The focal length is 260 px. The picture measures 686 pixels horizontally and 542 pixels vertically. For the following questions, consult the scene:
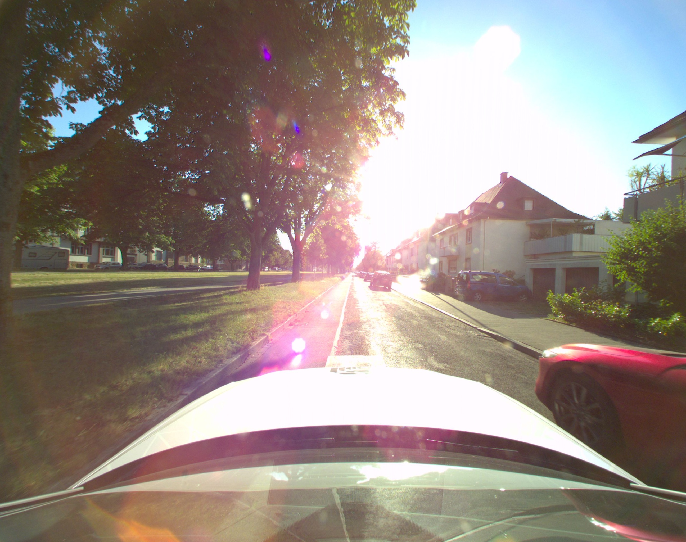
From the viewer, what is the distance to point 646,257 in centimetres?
651

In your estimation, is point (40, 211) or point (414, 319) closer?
point (414, 319)

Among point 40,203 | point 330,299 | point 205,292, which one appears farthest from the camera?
point 40,203

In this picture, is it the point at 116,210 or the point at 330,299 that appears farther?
the point at 330,299

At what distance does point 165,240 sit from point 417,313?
119 feet

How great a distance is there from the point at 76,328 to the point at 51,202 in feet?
91.3

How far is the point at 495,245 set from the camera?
2402 cm

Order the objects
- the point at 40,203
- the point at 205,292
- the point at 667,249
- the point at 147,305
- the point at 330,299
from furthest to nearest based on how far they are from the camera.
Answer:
1. the point at 40,203
2. the point at 330,299
3. the point at 205,292
4. the point at 147,305
5. the point at 667,249

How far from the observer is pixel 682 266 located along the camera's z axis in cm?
626

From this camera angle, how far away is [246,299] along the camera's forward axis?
1106cm

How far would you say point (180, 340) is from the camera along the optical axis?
4.81 metres

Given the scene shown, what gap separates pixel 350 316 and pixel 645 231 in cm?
863

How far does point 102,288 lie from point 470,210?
1211 inches

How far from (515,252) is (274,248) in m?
65.1

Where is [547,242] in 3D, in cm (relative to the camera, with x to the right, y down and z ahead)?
(1652, -219, 2121)

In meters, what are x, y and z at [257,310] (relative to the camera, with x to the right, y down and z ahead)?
(-2.89, 1.29, 8.21)

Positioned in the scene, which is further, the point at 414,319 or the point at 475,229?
the point at 475,229

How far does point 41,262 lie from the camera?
89.0ft

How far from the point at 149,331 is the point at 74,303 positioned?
15.0ft

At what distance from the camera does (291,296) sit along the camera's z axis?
43.8 ft

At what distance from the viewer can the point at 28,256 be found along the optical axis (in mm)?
26028

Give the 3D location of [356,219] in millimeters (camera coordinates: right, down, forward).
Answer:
(904, -5258, 27362)

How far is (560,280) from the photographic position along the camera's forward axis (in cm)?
1468
